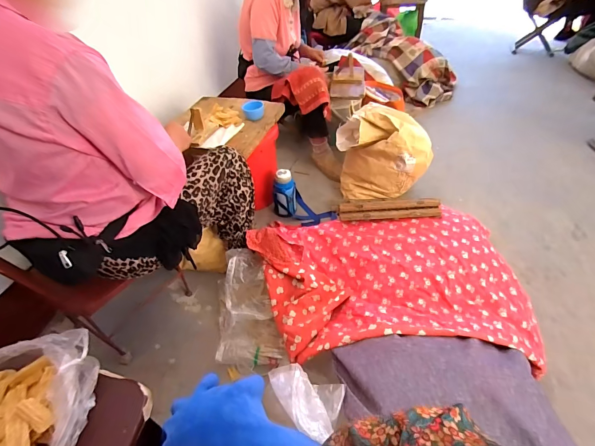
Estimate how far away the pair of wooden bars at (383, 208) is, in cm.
103.7
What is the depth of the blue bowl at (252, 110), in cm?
119.6
